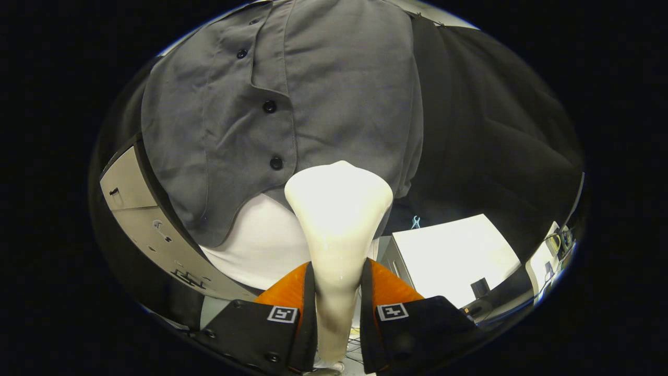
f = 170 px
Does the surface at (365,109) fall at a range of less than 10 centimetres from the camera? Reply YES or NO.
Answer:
NO.
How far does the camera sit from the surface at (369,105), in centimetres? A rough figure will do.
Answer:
Around 17 centimetres.
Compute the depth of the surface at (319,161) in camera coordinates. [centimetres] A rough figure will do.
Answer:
Around 20 centimetres.
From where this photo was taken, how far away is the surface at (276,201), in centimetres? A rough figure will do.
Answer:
Around 22 centimetres.
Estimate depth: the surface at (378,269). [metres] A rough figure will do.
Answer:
Around 0.12 metres.
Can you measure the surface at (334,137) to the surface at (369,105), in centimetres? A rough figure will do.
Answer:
Around 6 centimetres.
